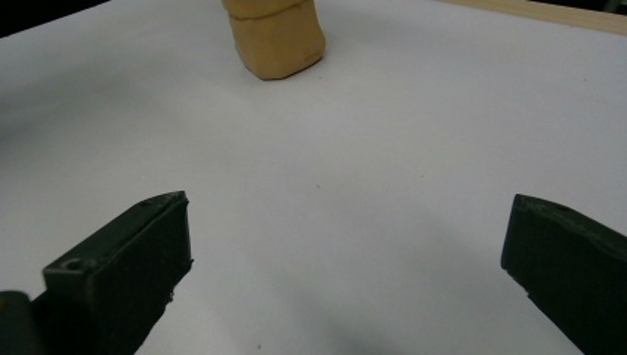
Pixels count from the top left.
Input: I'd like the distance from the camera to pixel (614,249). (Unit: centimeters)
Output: Approximately 5.9 cm.
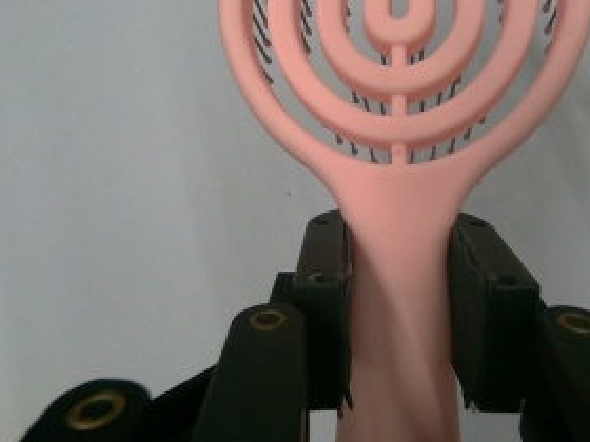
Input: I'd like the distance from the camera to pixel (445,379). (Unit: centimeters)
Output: Approximately 8.1 cm.
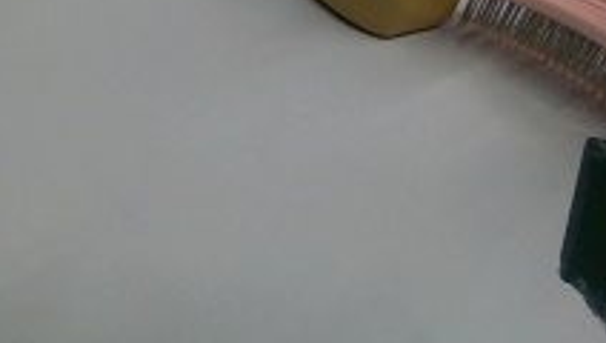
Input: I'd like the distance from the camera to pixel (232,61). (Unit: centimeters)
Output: Approximately 28.6 cm.
